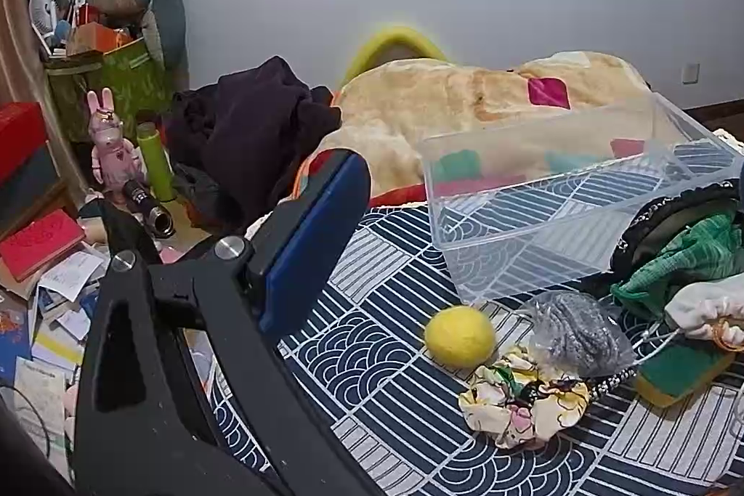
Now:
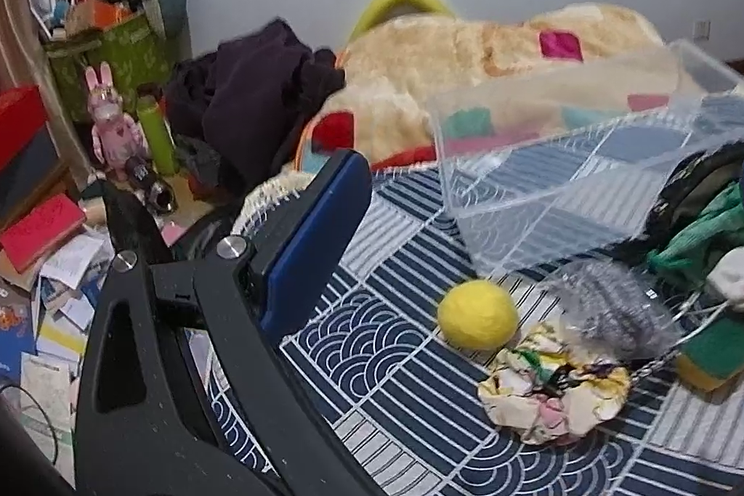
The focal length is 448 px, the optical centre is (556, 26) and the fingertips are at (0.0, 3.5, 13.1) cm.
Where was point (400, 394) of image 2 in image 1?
[389, 404]
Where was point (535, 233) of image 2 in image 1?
[514, 267]
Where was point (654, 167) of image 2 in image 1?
[626, 209]
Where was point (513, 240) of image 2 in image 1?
[494, 272]
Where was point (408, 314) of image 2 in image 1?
[398, 334]
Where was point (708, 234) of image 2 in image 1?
[665, 270]
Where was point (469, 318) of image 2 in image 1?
[452, 338]
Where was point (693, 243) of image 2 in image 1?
[651, 278]
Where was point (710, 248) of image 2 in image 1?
[670, 282]
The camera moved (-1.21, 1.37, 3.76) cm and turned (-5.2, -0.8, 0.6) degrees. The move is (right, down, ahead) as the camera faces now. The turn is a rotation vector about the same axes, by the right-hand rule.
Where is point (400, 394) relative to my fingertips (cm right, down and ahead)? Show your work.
Same point in image 1: (389, 404)
Lens distortion: too large to triangulate
Estimated depth ≈ 18.1 cm
Right of the camera ≈ -9.1 cm
Down from the camera ≈ 21.4 cm
Offset = (right, down, depth) - fingertips = (-9.1, 21.4, 18.1) - (0.0, 3.5, 13.1) = (-9.1, 17.9, 5.0) cm
Between the fingers? no
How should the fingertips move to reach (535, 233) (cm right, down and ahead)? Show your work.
Same point in image 1: (514, 267)
Lens distortion: too large to triangulate
Estimated depth ≈ 26.6 cm
Right of the camera ≈ -1.4 cm
Down from the camera ≈ 13.3 cm
Offset = (right, down, depth) - fingertips = (-1.4, 13.3, 26.6) - (0.0, 3.5, 13.1) = (-1.4, 9.8, 13.5) cm
Between the fingers? no
